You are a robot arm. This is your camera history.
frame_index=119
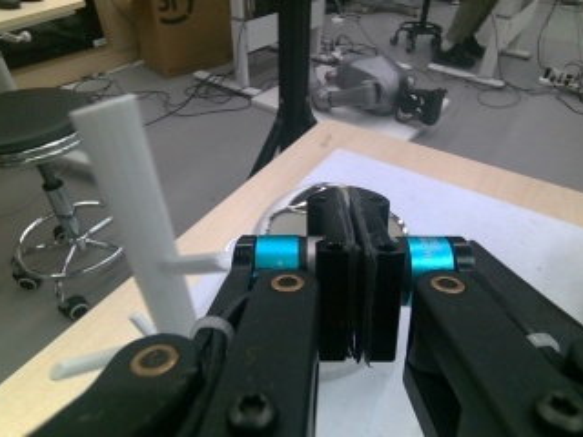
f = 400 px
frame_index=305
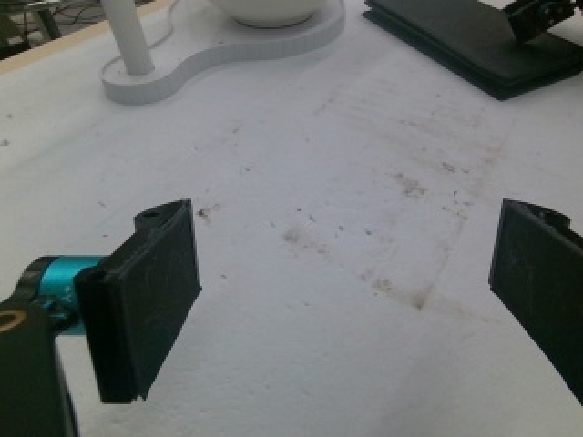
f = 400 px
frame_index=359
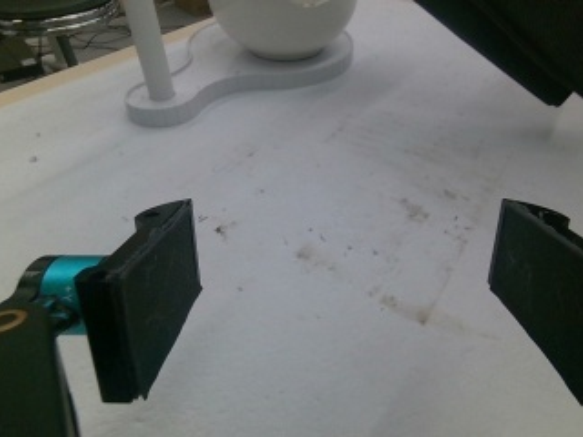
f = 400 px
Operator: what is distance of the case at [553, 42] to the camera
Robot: 0.24 metres
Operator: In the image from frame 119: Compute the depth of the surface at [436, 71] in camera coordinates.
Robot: 2.55 metres
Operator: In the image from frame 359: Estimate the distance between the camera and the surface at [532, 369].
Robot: 0.16 metres
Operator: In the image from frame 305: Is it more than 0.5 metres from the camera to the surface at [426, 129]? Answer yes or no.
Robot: no
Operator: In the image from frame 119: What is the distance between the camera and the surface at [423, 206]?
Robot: 0.49 metres
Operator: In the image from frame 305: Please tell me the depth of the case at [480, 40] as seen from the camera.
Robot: 0.31 metres
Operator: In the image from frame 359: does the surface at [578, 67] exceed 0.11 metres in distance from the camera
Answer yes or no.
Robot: yes
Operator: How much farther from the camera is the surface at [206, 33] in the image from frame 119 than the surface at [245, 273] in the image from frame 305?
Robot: 2.18 metres
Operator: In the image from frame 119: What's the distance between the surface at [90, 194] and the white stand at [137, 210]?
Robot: 1.57 metres
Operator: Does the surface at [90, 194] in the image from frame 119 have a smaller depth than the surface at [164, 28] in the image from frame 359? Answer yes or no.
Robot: yes
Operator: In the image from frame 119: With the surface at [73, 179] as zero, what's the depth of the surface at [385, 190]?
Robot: -1.10 metres
